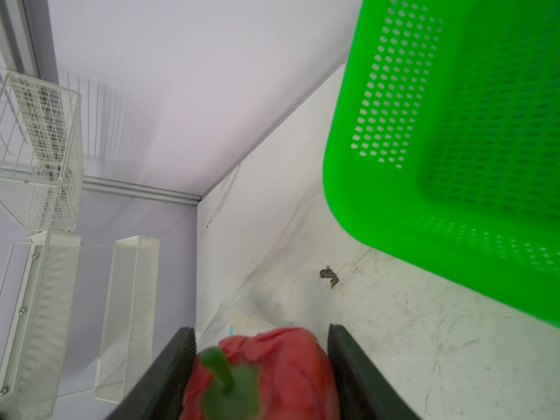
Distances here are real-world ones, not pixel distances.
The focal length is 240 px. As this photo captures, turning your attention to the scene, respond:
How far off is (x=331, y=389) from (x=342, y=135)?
0.600 feet

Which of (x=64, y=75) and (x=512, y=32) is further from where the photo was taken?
(x=64, y=75)

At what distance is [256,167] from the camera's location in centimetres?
51.1

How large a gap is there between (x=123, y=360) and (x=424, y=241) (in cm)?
71.4

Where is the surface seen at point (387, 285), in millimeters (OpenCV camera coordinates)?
(114, 75, 267)

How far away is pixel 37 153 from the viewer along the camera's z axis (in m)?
0.45

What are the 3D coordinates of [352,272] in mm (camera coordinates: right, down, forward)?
(88, 71, 301)

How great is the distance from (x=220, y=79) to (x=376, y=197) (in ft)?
1.03

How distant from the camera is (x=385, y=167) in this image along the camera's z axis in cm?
23.7

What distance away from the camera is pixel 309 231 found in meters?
0.36

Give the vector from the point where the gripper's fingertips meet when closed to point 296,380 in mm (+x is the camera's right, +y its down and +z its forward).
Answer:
(14, 3, -18)

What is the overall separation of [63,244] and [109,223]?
0.643 feet

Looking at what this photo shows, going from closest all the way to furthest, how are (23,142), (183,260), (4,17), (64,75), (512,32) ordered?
(512,32)
(4,17)
(64,75)
(23,142)
(183,260)

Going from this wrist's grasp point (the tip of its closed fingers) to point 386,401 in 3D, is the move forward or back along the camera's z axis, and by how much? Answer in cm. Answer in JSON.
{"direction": "back", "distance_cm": 3.3}

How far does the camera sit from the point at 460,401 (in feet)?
0.69

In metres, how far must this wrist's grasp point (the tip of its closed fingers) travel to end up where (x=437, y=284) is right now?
0.21

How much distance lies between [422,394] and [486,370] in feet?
0.20

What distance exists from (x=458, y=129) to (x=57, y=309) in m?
0.69

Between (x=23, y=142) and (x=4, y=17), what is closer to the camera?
(x=4, y=17)

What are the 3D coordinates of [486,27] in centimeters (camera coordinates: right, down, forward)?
(18.1, -15.2, 22.0)

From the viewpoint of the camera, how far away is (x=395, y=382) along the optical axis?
251 millimetres

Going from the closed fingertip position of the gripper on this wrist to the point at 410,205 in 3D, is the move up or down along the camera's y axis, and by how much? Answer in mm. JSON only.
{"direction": "up", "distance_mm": 52}

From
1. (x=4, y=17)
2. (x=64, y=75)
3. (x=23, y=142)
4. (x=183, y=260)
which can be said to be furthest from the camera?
(x=183, y=260)

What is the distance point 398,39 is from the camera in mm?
213

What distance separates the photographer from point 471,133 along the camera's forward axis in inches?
8.72

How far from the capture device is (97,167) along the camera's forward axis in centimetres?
59.3

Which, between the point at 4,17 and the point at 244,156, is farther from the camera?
the point at 244,156
